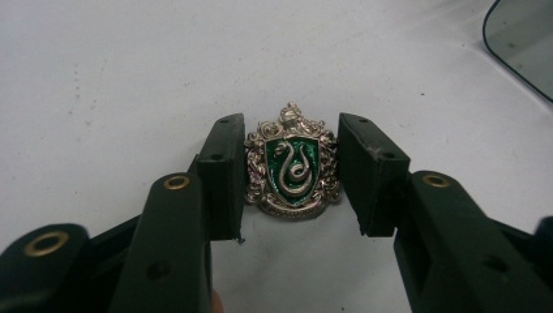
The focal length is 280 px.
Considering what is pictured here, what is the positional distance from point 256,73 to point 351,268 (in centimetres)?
8.7

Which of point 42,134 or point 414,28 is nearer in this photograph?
point 42,134

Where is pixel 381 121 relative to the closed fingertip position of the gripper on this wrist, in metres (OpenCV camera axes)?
(0.039, -0.010, 0.010)

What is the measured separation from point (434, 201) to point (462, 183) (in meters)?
0.06

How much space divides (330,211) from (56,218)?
3.72 inches

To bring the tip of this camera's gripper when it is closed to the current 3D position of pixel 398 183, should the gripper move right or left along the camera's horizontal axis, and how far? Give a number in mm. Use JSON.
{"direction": "right", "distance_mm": 25}

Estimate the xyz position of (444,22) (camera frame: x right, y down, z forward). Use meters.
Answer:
(0.086, -0.069, 0.144)

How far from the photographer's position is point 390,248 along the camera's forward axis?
97mm

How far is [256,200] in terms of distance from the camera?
3.56 inches

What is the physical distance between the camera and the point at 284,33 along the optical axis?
5.39 inches

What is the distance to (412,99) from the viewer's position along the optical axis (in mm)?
123

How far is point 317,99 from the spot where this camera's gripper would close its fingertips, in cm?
2.7

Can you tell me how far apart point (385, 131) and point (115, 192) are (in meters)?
0.11

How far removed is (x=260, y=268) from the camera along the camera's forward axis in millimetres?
93

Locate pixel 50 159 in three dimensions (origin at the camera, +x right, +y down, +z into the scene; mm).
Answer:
(-85, 1, 106)

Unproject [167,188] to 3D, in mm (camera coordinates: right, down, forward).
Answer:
(-26, 7, 66)

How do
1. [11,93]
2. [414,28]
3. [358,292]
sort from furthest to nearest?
[414,28]
[11,93]
[358,292]

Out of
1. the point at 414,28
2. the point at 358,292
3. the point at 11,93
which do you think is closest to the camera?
the point at 358,292

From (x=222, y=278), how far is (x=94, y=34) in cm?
12.6

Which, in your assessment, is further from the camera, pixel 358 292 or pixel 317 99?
pixel 317 99

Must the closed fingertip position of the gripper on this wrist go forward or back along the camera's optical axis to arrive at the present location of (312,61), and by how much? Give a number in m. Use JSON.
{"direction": "forward", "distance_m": 0.022}

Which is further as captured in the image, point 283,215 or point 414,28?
point 414,28

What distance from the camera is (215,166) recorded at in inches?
2.73

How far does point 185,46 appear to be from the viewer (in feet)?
0.43

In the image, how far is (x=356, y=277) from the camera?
0.09m

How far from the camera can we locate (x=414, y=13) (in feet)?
0.48
